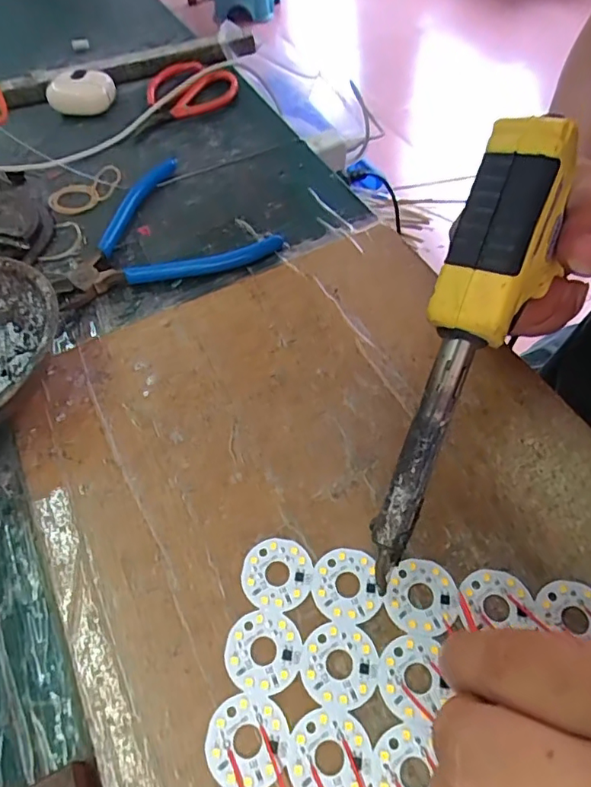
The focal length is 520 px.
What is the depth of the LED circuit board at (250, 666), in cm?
20.8
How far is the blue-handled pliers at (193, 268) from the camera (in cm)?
36.3
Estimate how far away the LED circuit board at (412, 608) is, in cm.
21.7
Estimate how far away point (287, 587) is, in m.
0.223
